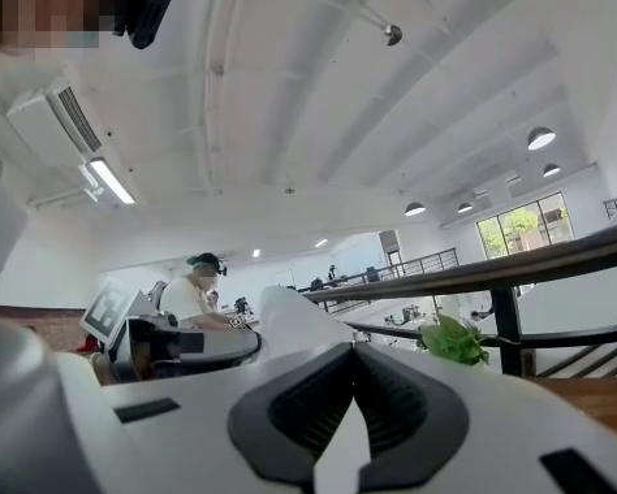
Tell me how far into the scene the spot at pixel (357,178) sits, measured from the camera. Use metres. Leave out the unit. 4.777
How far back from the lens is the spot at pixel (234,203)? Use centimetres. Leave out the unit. 436.9
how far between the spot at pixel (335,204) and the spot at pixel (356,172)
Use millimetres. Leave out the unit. 963
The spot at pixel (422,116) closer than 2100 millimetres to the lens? No.
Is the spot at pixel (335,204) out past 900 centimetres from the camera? No.
